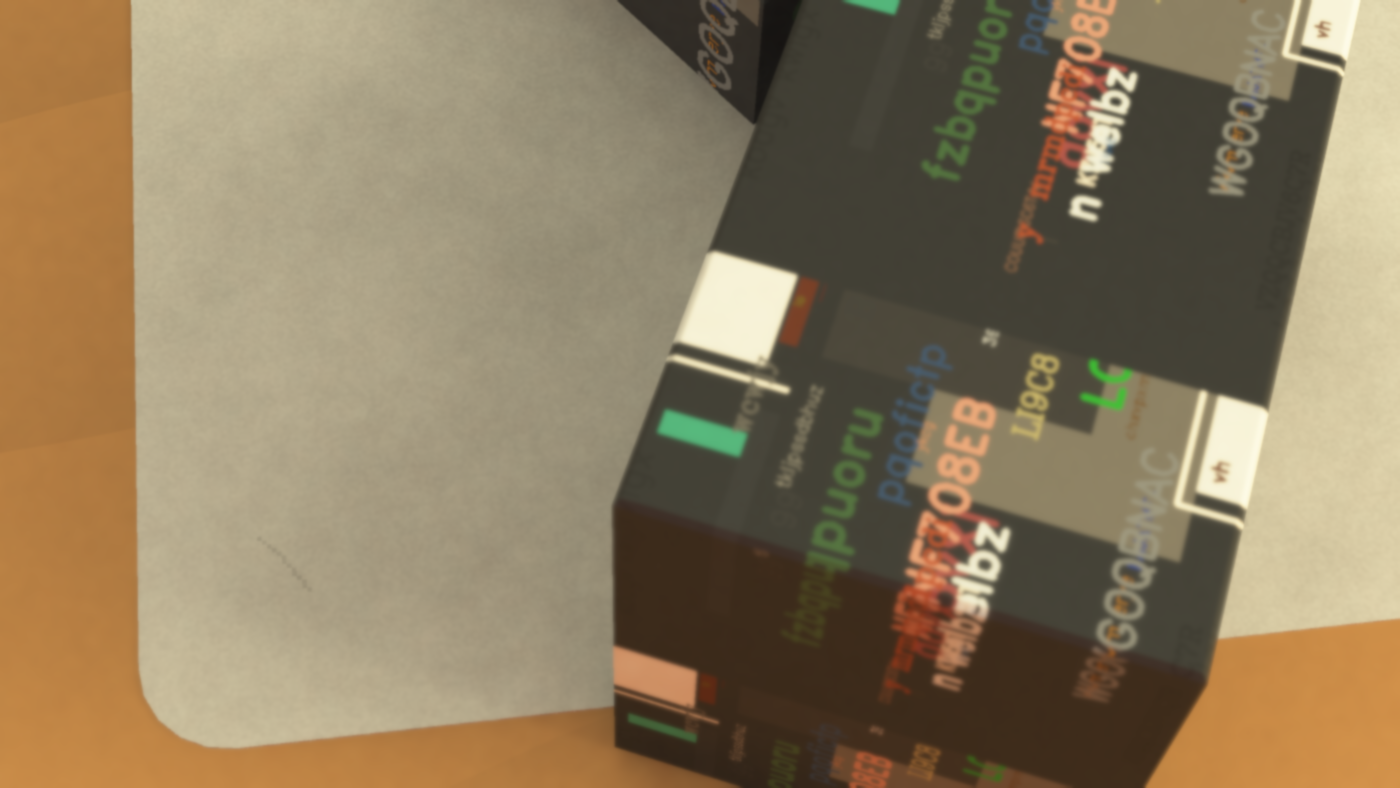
Q: How far does the camera sit from the point at 1250,778? Tell me briefly.
A: Close to 310mm.
Q: I need to know if the point at 934,37 is closer than 200mm to the camera.
A: no
Q: Out of the point at 875,100 and the point at 1350,58, which one is the farther away? Tell me briefly.
A: Farther: the point at 1350,58
